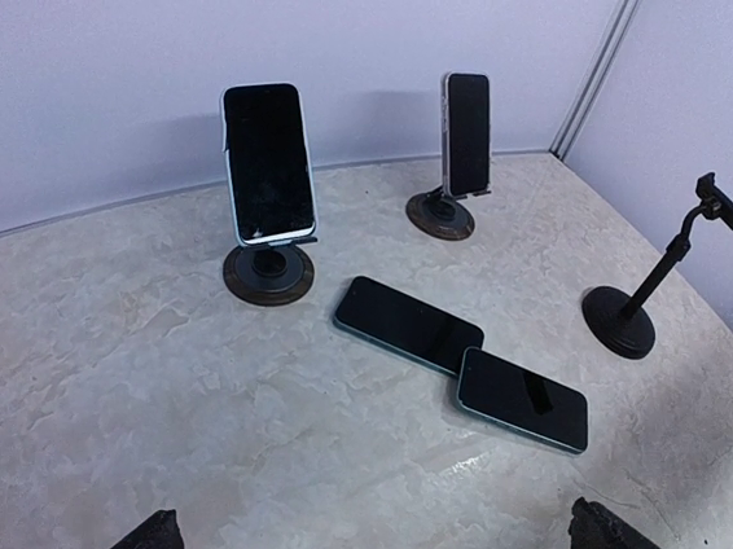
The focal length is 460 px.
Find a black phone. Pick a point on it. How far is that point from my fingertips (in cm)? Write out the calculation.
Where the fingertips would meet: at (377, 538), depth ≈ 9.4 cm
Black phone: at (380, 313), depth ≈ 44.5 cm
Ahead = object depth − fingertip depth = 44.5 − 9.4 = 35.1 cm
Right of the fingertips ≈ 0.7 cm
Down from the fingertips ≈ -4.9 cm
Total distance = √(ahead² + right² + down²) = √(35.1² + 0.7² + (-4.9)²) = 35.4 cm
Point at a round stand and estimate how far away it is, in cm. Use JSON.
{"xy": [631, 337], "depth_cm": 50.6}
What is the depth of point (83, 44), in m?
0.34
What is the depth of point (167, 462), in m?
0.31
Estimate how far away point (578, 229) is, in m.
0.67
